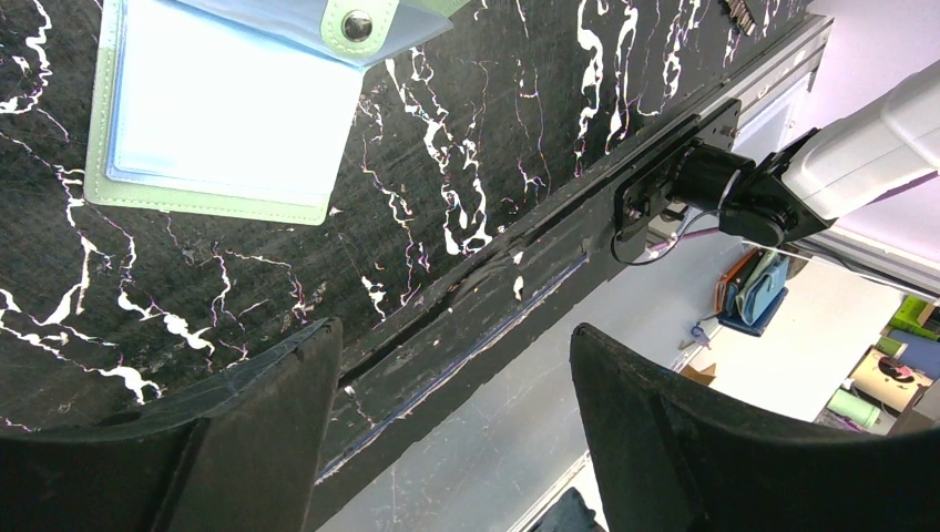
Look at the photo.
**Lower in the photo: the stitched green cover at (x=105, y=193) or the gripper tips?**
In the photo, the gripper tips appear lower than the stitched green cover at (x=105, y=193).

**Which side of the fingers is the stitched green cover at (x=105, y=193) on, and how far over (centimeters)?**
It comes to 13.7 centimeters left.

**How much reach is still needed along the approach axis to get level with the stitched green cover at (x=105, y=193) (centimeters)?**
It's 6.0 centimeters.

